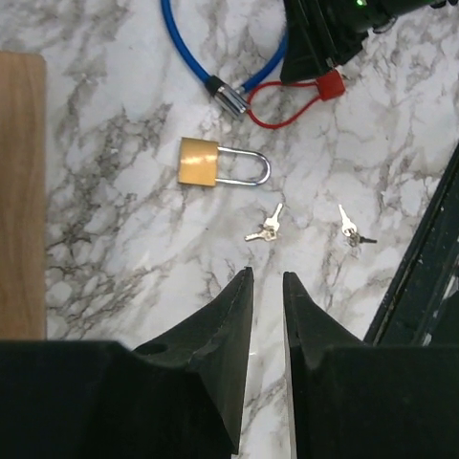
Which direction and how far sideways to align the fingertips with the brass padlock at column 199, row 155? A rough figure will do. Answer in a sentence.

Compared with the fingertips, the brass padlock at column 199, row 155 sits off to the side by 10 centimeters to the left.

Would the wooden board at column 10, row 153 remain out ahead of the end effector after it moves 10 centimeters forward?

Yes.

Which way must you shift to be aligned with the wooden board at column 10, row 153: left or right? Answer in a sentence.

Measured against the claw, the wooden board at column 10, row 153 lies left.

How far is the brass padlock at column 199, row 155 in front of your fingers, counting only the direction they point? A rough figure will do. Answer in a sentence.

The axial distance from the jaws to the brass padlock at column 199, row 155 is 28 centimeters.

